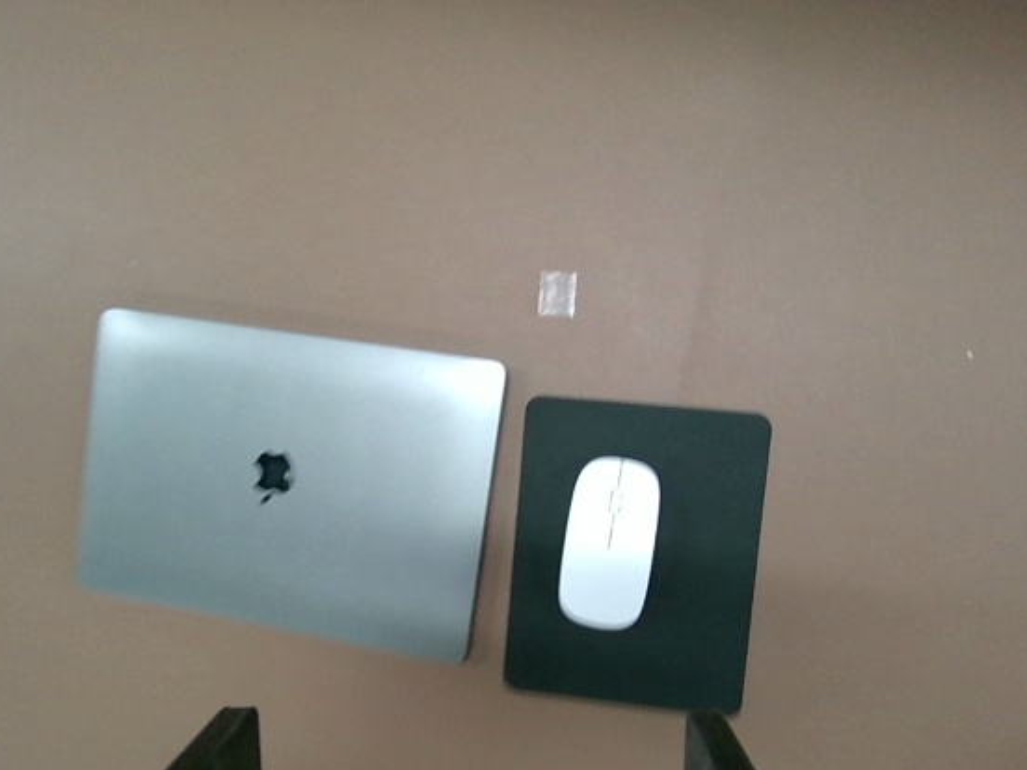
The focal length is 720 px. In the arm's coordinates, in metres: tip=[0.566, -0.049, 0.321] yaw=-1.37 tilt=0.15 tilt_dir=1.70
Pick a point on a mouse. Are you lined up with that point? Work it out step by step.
Mouse: pixel (611, 534)
Spot straight below the gripper: (577, 511)
Offset right in the image ≈ 0.023 m
Offset up in the image ≈ -0.015 m
Image right, in the arm's axes = (cos(yaw), sin(yaw)) = (cos(-1.37), sin(-1.37)) = (0.199, -0.980)
Image up, in the arm's axes = (-sin(yaw), cos(yaw)) = (0.980, 0.199)
Move = offset right × image right + offset up × image up = 0.023 × (0.199, -0.980) + (-0.015) × (0.980, 0.199) = (-0.010, -0.026) m
Goal = tip + move = (0.566, -0.049) + (-0.010, -0.026) = (0.556, -0.075) m
Length of the move = √((-0.010)² + (-0.026)²) = 0.028 m
Lined up (within 0.02 m)? 0.028 ≥ 0.02, so no
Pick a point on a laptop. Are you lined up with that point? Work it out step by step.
Laptop: pixel (283, 478)
Spot straight below the gripper: (577, 511)
Offset right in the image ≈ -0.208 m
Offset up in the image ≈ 0.021 m
Image right, in the arm's axes = (cos(yaw), sin(yaw)) = (cos(-1.37), sin(-1.37)) = (0.199, -0.980)
Image up, in the arm's axes = (-sin(yaw), cos(yaw)) = (0.980, 0.199)
Move = offset right × image right + offset up × image up = -0.208 × (0.199, -0.980) + 0.021 × (0.980, 0.199) = (-0.021, 0.208) m
Goal = tip + move = (0.566, -0.049) + (-0.021, 0.208) = (0.545, 0.159) m
Length of the move = √((-0.021)² + 0.208²) = 0.209 m
Lined up (within 0.02 m)? 0.209 ≥ 0.02, so no
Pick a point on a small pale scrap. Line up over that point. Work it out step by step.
Small pale scrap: pixel (557, 283)
Spot straight below the gripper: (577, 511)
Offset right in the image ≈ -0.013 m
Offset up in the image ≈ 0.152 m
Image right, in the arm's axes = (cos(yaw), sin(yaw)) = (cos(-1.37), sin(-1.37)) = (0.199, -0.980)
Image up, in the arm's axes = (-sin(yaw), cos(yaw)) = (0.980, 0.199)
Move = offset right × image right + offset up × image up = -0.013 × (0.199, -0.980) + 0.152 × (0.980, 0.199) = (0.146, 0.043) m
Goal = tip + move = (0.566, -0.049) + (0.146, 0.043) = (0.712, -0.006) m
Length of the move = √(0.146² + 0.043²) = 0.152 m
Lined up to begin with (within 0.02 m)? 0.152 ≥ 0.02, so no
